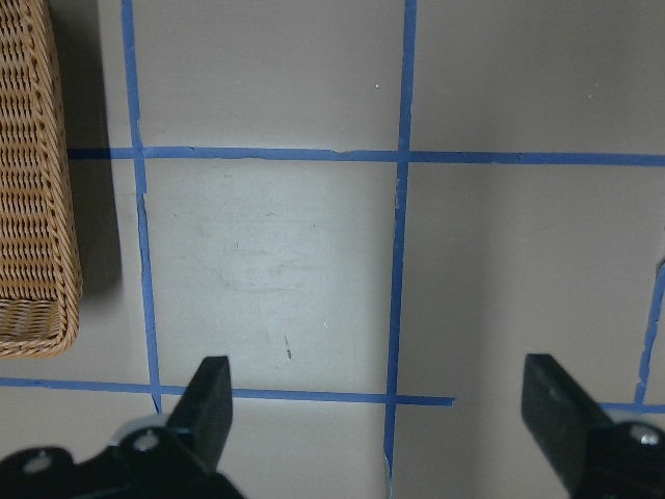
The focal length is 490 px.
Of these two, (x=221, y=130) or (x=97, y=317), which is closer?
(x=221, y=130)

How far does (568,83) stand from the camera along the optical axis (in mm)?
410

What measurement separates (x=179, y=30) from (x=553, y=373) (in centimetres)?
41.1

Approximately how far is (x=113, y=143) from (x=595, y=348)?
0.49 meters

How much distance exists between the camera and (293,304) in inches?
18.48

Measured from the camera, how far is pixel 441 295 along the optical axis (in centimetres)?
45.9

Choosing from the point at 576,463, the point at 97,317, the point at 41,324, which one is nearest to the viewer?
the point at 576,463

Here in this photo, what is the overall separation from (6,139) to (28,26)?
10.8cm

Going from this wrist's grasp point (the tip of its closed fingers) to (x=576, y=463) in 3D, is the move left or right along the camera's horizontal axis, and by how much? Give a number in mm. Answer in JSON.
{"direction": "right", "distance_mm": 41}

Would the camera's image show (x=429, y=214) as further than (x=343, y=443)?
No

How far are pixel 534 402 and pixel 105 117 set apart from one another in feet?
1.42

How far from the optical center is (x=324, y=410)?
0.49 metres

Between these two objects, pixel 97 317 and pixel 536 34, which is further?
pixel 97 317

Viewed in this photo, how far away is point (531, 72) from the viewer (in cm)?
40.9

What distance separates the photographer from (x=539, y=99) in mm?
414

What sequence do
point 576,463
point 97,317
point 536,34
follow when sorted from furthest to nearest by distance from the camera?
point 97,317
point 536,34
point 576,463

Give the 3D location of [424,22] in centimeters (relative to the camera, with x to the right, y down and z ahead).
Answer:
(6.9, -18.8, 40.4)

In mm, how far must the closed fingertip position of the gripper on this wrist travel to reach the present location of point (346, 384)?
341

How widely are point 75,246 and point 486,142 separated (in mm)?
369

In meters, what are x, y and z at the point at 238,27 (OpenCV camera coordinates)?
(-0.087, -0.187, 0.413)

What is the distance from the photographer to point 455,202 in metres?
0.44

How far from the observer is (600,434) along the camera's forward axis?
0.10 meters

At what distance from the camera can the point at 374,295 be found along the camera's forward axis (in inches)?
18.22

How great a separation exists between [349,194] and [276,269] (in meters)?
0.10

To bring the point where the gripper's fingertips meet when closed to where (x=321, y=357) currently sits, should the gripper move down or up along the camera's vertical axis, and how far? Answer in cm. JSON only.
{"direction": "down", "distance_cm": 6.9}

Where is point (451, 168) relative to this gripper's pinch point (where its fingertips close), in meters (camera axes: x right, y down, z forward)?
(0.086, -0.109, 0.272)

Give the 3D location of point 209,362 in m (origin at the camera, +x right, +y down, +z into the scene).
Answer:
(-0.037, 0.032, 0.138)
